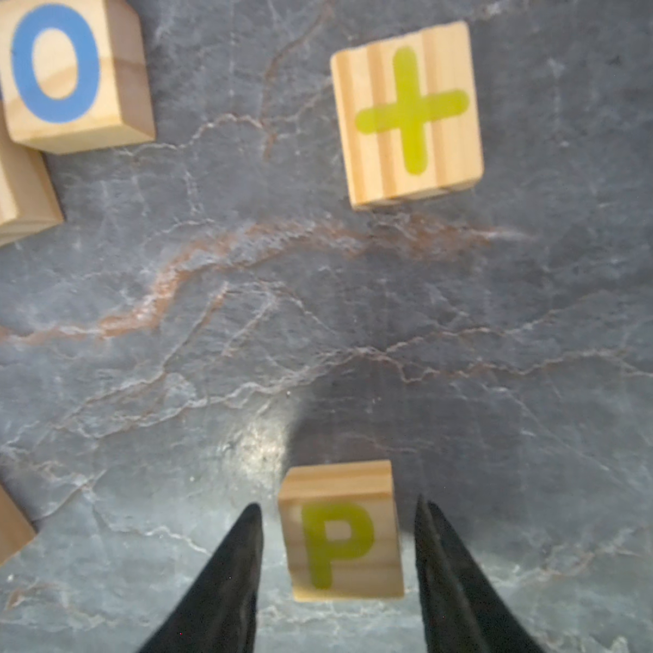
**Camera frame question: should the TCP go up or down to point at the block seen at [405, 87]?**
Up

**Measured only along the gripper's pointing direction, how far away from the fingertips is the block seen at [405, 87]? (Unit: meters)**
~0.027 m

**The block seen at [405, 87] is to the right of the end effector, true? Write 1 for yes and 0 for no.**
1

